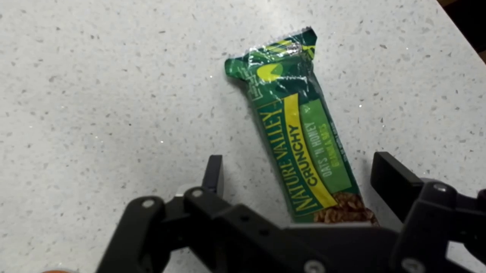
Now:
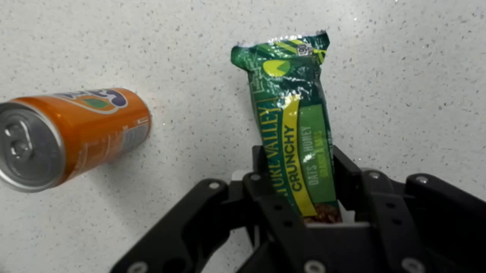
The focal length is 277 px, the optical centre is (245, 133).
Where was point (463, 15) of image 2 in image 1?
[461, 135]
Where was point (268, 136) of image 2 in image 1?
moved
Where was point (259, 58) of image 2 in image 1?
moved
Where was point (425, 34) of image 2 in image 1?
[423, 159]
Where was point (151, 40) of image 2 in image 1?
[90, 204]
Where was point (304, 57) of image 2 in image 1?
moved
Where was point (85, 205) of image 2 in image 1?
out of view
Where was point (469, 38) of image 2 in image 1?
[472, 158]
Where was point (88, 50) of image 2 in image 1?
[5, 226]
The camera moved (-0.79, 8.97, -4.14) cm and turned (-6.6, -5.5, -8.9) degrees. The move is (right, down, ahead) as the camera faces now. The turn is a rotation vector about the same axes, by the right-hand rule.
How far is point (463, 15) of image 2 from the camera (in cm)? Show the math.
Same point in image 1: (461, 135)
Lens distortion: small
Corrected for the turn = (461, 135) rotated by (6.6, 5.5, 8.9) degrees = (506, 140)
Disparity in y = 140 − 15 = 125 px
Pixels from centre = 140 − 133 = 7 px
Depth = (focal length × move down − pixels from centre × move ahead) ÷ disparity = (277 × 8.97 − 7 × (-4.14)) ÷ 125 = (2484.69 − (-28.98)) ÷ 125 = 2513.67 ÷ 125 = 20.1 cm
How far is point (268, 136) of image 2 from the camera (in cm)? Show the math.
Same point in image 1: it moved, so can't triangulate
Depth by eye ≈ 14.5 cm
